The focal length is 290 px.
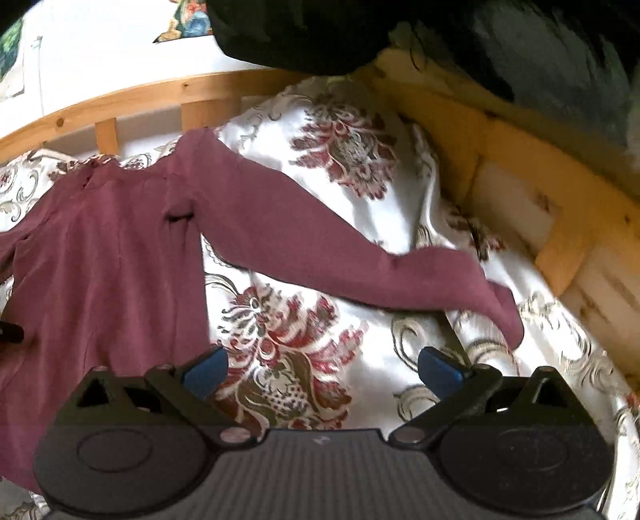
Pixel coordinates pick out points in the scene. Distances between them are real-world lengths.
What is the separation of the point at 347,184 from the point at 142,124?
440 millimetres

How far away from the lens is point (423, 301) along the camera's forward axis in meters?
0.208

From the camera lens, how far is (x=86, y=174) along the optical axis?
390mm

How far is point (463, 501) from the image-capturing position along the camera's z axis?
1.36 inches

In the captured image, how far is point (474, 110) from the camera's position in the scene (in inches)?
11.20

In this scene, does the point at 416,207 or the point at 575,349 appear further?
the point at 416,207

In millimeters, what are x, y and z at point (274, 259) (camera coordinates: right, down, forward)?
(-47, -17, 283)

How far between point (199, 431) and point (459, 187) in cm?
39.4

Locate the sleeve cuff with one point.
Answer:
(508, 315)

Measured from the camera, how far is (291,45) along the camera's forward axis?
10.08 inches

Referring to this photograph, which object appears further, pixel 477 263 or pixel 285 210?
pixel 285 210

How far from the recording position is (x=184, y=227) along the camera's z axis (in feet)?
0.997

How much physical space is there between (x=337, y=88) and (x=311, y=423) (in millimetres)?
438

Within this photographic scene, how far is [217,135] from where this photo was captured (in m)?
0.421

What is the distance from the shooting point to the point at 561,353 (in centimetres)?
20.5

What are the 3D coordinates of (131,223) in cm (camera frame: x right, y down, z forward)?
(-23.7, -6.6, 30.7)

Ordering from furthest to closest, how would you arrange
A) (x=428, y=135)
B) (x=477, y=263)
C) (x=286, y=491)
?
(x=428, y=135)
(x=477, y=263)
(x=286, y=491)

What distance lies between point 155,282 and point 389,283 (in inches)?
8.72
